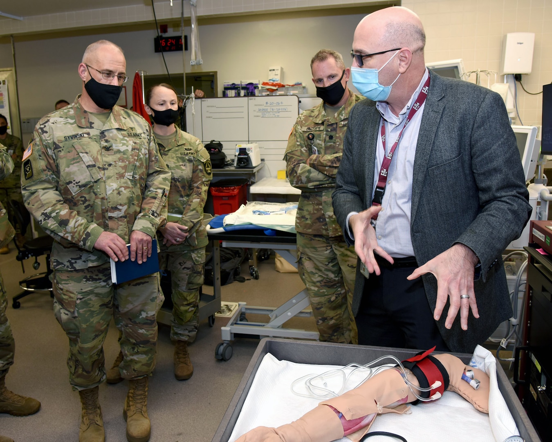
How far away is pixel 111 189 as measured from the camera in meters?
1.87

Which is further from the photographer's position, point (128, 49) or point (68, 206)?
point (128, 49)

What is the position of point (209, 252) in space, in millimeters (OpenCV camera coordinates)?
(-646, 304, 4074)

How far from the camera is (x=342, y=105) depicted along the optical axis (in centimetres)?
241

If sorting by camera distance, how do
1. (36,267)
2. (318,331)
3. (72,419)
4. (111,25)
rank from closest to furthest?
(72,419) < (318,331) < (36,267) < (111,25)

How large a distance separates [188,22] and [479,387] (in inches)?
242

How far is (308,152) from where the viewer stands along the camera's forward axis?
247 cm

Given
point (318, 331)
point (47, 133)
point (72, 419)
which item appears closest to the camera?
point (47, 133)

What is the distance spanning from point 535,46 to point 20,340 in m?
5.19

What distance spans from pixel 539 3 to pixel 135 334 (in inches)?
182

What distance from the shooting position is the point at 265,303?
3742 mm

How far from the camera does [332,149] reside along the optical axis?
7.82 feet

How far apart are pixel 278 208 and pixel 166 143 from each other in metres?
0.94

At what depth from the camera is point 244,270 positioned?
4.71m

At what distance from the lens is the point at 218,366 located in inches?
105

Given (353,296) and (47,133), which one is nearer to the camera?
(353,296)

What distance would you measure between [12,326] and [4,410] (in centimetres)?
131

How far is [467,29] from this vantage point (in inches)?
164

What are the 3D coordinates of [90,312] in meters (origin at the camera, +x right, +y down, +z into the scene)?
(-0.82, 0.40, 1.85)

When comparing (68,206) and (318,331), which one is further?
(318,331)

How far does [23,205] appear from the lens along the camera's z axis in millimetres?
4129

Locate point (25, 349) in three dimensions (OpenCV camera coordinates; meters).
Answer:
(-1.74, 0.89, 2.90)

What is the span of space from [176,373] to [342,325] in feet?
3.39
